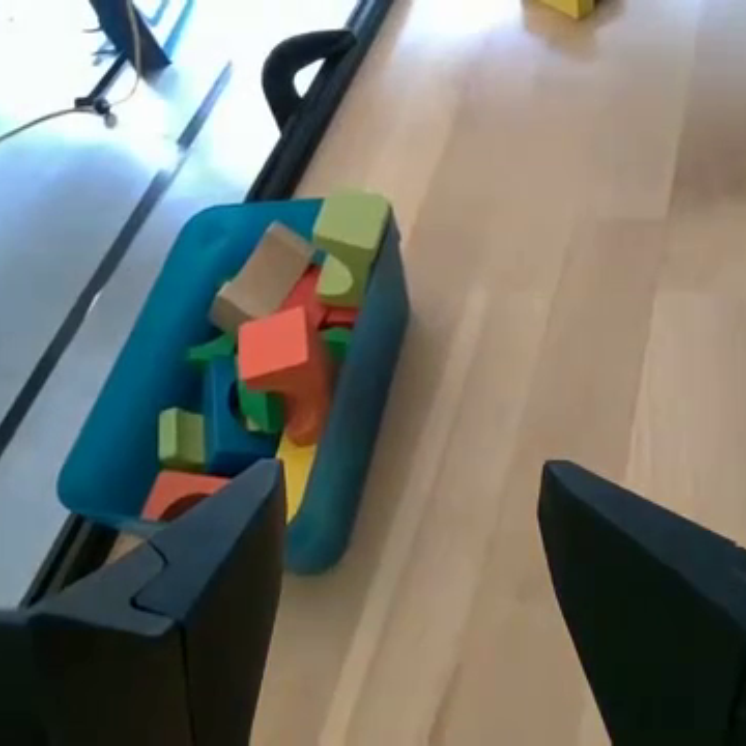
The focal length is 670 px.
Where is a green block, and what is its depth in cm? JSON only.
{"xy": [179, 423], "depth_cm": 34.5}
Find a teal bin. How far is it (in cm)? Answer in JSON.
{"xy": [110, 467], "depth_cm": 32.5}
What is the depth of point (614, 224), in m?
0.361
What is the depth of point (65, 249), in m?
2.158
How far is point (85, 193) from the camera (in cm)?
230.5
